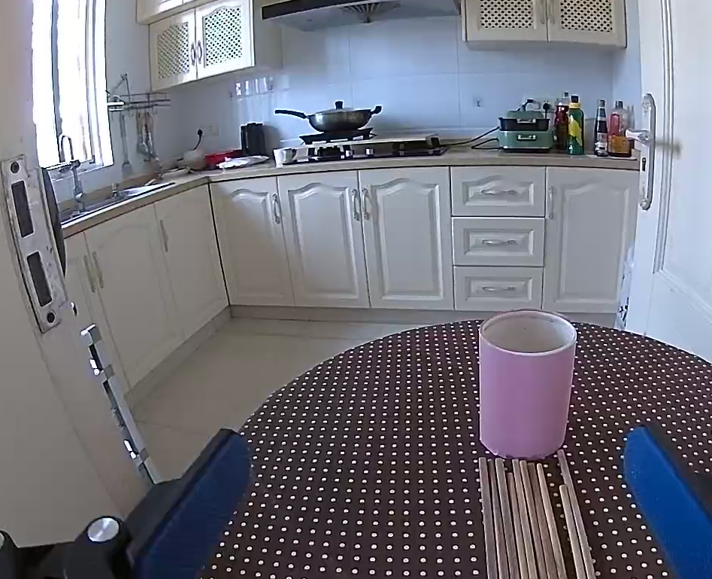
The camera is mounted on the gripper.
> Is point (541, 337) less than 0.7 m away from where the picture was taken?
Yep
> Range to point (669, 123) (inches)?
27.8 in
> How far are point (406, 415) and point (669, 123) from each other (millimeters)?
747 mm
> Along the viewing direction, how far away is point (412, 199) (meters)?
1.954 m
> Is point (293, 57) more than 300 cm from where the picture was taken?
Nope
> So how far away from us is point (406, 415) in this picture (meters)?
0.444 m
